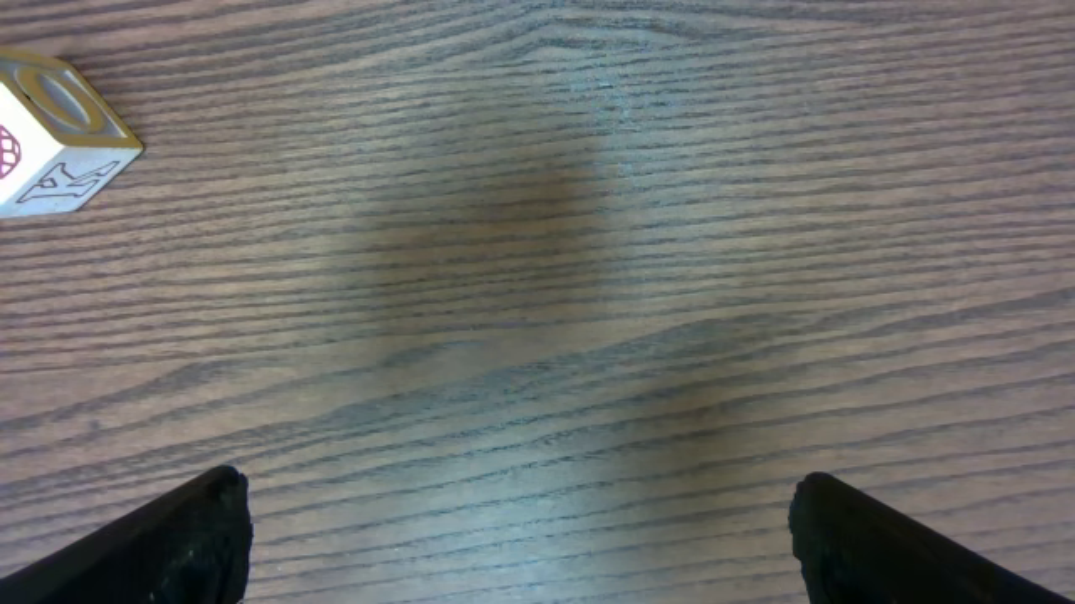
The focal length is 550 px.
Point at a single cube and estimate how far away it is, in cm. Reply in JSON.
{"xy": [49, 136], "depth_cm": 12.7}
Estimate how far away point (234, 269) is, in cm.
16.3
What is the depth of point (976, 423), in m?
0.17
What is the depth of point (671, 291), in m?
0.16
